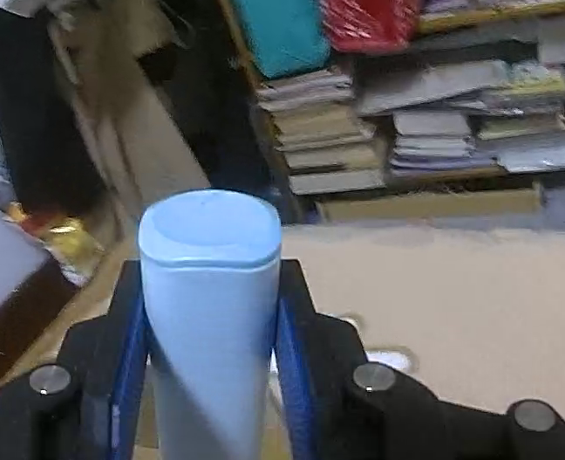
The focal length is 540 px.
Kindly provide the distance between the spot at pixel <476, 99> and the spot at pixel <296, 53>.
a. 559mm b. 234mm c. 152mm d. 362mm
d
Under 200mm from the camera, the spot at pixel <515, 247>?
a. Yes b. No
b
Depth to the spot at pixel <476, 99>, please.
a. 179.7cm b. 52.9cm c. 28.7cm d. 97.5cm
d
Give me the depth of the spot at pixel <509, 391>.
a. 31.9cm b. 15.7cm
a
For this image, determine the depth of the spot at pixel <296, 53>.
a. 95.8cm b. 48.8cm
a
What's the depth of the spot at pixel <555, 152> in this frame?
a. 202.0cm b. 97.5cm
b
